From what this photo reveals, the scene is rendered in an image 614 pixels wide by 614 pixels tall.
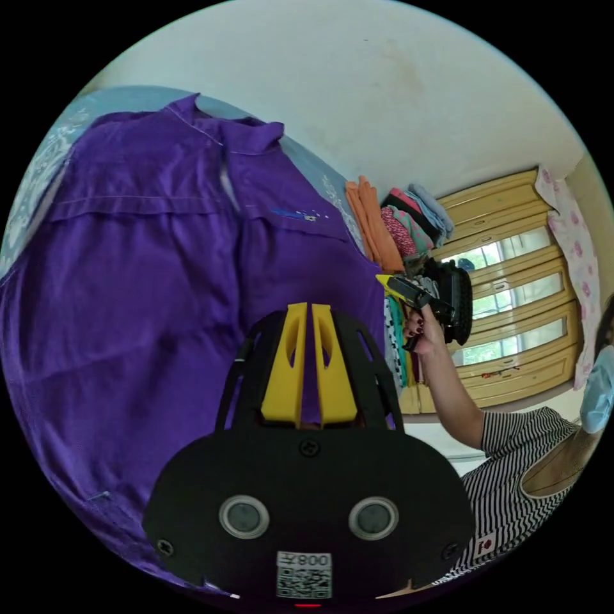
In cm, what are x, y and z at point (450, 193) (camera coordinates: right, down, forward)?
(150.1, -127.0, 129.4)

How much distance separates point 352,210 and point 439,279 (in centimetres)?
70.7

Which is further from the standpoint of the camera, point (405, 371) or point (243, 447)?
point (405, 371)

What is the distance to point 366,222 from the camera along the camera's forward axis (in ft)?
2.75

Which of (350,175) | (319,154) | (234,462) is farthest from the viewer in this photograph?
(350,175)

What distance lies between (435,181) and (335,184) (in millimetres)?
1179

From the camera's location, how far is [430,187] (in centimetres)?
121.4

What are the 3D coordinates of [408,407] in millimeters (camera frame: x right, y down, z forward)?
(1204, 1155, 1816)

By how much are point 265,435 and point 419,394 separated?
2287mm

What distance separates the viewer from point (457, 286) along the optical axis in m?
0.89

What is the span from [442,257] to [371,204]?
1.15 meters

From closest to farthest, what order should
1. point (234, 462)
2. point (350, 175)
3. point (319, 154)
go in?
point (234, 462), point (319, 154), point (350, 175)

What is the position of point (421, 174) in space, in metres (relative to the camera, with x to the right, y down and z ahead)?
(0.900, -1.117, 1.019)

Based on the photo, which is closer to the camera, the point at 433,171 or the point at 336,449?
the point at 336,449

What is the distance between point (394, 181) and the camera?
43.64 inches

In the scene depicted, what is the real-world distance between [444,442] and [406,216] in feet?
8.20

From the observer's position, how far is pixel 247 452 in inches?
1.76

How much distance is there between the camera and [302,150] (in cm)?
64.1

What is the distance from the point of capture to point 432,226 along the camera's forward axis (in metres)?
1.17

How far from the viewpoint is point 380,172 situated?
98.2 cm

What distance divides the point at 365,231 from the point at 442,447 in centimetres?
256.6

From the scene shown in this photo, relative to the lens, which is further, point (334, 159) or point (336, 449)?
point (334, 159)

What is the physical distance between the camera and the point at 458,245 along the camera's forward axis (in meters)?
1.36
